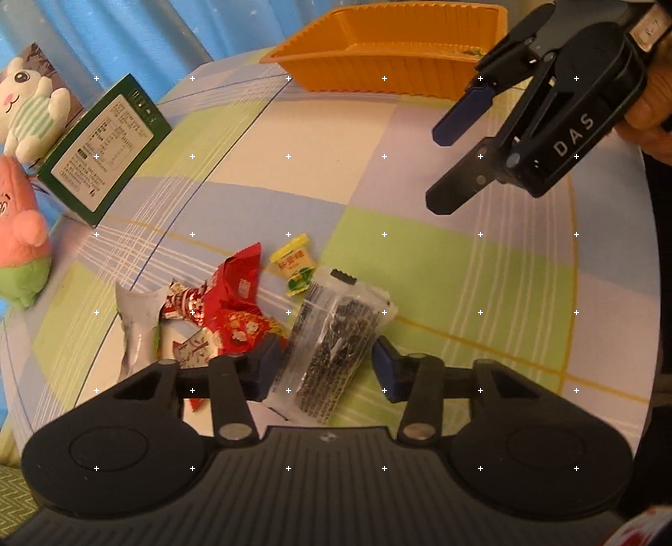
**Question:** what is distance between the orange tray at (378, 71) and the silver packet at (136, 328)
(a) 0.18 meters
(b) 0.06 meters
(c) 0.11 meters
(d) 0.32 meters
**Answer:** (d) 0.32 meters

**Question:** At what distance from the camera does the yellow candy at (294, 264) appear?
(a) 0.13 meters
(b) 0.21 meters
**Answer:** (b) 0.21 meters

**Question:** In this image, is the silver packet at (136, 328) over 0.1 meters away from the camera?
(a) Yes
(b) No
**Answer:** (a) Yes

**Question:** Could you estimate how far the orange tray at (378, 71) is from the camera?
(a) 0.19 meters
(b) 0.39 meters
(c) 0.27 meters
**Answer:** (c) 0.27 meters

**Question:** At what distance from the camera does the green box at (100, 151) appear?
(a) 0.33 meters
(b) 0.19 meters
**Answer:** (a) 0.33 meters

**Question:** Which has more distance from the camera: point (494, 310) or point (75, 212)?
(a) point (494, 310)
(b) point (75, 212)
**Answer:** (b) point (75, 212)

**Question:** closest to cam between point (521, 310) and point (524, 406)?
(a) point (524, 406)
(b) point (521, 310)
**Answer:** (a) point (524, 406)

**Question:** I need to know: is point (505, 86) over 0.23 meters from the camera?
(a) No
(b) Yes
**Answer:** (a) No

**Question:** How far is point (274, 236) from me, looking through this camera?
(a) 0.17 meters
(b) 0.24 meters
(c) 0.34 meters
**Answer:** (b) 0.24 meters

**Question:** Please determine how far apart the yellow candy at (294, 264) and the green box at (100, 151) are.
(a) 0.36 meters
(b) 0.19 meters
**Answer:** (a) 0.36 meters

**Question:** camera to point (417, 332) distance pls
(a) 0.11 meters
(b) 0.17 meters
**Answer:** (b) 0.17 meters

